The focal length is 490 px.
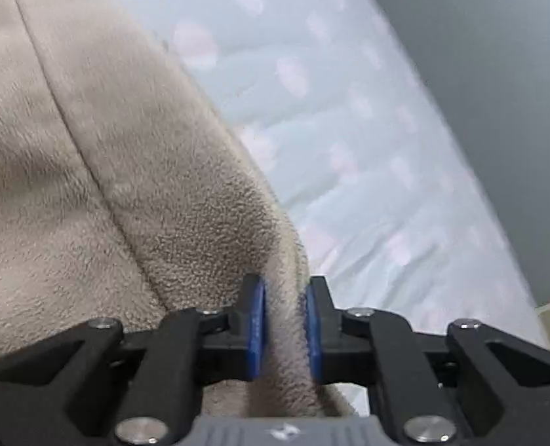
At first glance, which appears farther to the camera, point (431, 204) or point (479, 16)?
point (479, 16)

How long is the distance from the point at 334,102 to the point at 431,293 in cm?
34.3

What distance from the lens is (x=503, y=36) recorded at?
1487mm

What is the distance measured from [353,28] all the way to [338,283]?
1.883ft

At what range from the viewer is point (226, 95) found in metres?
0.578

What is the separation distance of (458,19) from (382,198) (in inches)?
45.62

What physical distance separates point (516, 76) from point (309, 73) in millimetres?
1144

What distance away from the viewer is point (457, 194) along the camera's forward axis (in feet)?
3.251

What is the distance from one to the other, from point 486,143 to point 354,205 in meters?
1.186

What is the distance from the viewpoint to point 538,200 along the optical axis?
159.5 centimetres

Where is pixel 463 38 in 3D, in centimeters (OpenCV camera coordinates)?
(67.4, -65.1, 156.8)

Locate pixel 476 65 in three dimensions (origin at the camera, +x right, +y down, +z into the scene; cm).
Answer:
(72.1, -55.2, 157.4)

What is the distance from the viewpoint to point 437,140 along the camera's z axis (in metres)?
1.021

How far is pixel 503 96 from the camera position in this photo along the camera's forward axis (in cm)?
155.9

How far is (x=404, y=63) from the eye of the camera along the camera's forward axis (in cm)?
106.8

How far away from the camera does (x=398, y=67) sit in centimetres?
101.5

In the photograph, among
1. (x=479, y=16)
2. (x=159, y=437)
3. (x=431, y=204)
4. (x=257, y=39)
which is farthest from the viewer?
(x=479, y=16)

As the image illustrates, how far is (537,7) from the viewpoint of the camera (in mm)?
1388

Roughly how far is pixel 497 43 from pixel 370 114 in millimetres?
1014

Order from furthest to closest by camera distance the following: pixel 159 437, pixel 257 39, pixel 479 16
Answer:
pixel 479 16
pixel 257 39
pixel 159 437

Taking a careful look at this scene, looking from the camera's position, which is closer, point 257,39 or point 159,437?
point 159,437

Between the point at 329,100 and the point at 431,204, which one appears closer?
the point at 329,100

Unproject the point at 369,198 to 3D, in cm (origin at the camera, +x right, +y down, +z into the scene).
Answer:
(14.1, -3.5, 72.3)
